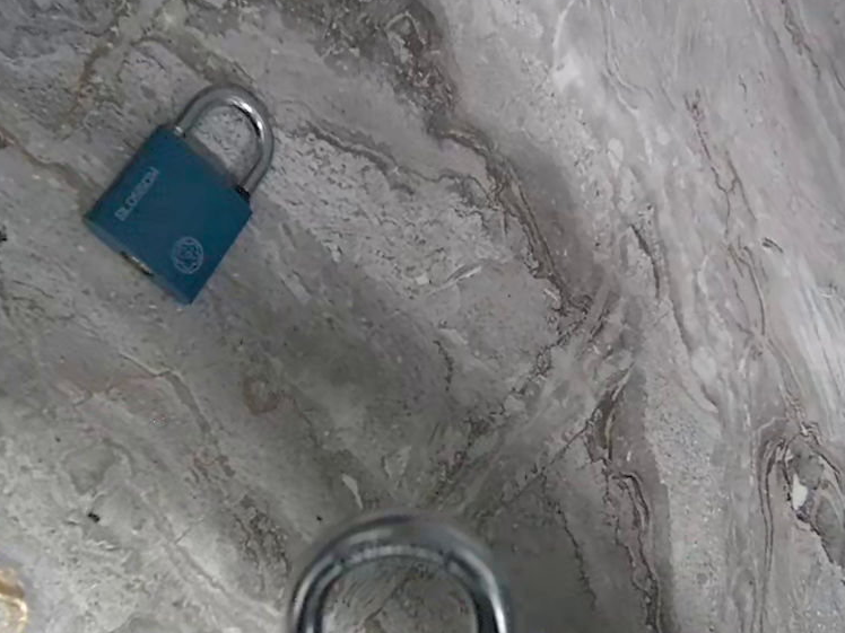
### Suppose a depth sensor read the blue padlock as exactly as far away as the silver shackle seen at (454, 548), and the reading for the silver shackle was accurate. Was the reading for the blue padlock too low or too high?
Too low

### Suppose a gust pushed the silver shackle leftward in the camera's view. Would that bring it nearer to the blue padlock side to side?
Yes

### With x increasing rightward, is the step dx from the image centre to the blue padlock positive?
No

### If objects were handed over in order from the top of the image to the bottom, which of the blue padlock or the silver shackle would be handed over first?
The blue padlock

